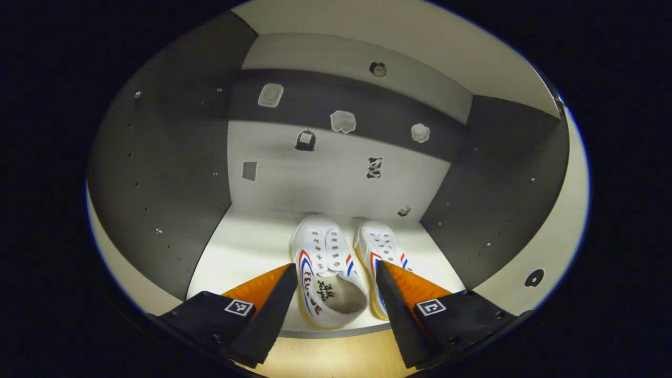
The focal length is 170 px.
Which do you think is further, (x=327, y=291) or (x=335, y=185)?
(x=335, y=185)

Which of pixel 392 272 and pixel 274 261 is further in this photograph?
pixel 274 261

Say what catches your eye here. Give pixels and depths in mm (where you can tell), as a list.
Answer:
- shelf (235,246): 223 mm
- cabinet (157,173)

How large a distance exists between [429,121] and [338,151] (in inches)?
8.17

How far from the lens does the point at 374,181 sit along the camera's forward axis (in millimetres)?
349

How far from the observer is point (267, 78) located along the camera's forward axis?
20.8 centimetres

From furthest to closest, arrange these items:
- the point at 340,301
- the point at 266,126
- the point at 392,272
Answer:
1. the point at 266,126
2. the point at 340,301
3. the point at 392,272

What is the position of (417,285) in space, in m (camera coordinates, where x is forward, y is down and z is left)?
(0.097, 0.081, -0.061)

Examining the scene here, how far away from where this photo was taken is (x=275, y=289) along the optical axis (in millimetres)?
98

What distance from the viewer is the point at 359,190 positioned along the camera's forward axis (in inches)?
14.04

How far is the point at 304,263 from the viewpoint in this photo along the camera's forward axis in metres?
0.200

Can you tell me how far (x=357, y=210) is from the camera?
386 mm

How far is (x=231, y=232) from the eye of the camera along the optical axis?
0.246m

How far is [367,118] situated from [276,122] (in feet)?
0.530

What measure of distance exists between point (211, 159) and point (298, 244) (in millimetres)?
210

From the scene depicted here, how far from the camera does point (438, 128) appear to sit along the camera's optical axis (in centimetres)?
29.4

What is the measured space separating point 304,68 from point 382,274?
34.2 cm

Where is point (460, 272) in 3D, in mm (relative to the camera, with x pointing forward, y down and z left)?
(249, 206, -274)
